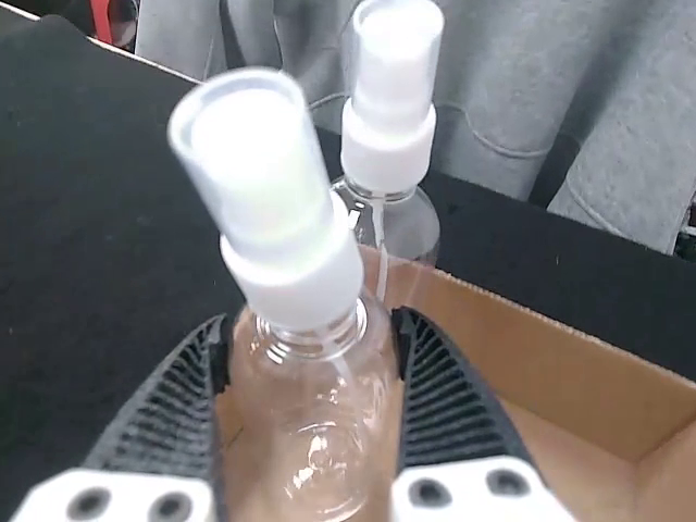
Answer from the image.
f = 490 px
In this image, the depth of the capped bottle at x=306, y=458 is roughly 12.6 centimetres.
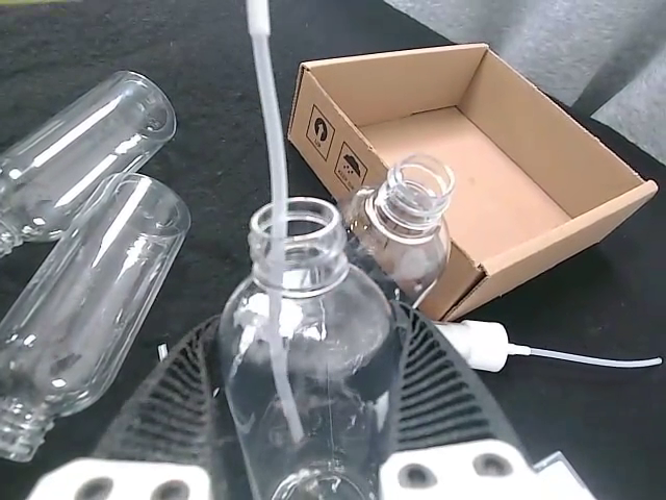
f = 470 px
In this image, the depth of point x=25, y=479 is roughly 15.9 centimetres.
